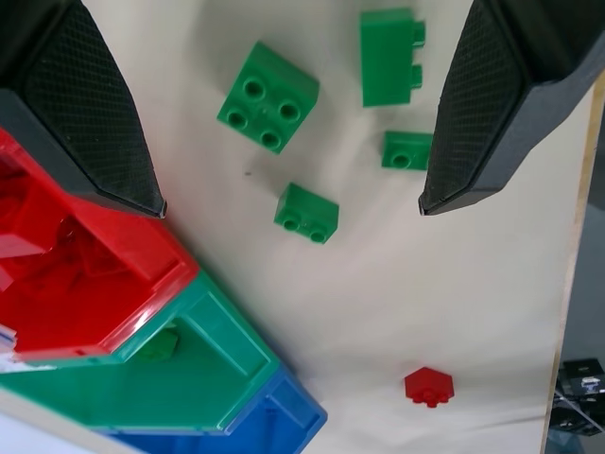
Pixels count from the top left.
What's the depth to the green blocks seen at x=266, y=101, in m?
0.152 m.
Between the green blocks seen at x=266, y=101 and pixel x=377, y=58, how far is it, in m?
0.047 m.
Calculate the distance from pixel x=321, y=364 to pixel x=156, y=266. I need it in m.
0.210 m.
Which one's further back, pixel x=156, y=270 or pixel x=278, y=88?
Pixel x=156, y=270.
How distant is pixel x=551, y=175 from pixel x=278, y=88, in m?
0.141 m.
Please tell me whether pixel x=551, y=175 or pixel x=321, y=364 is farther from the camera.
Pixel x=321, y=364.
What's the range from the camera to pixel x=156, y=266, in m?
0.210 m.
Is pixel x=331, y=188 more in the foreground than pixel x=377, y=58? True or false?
False.
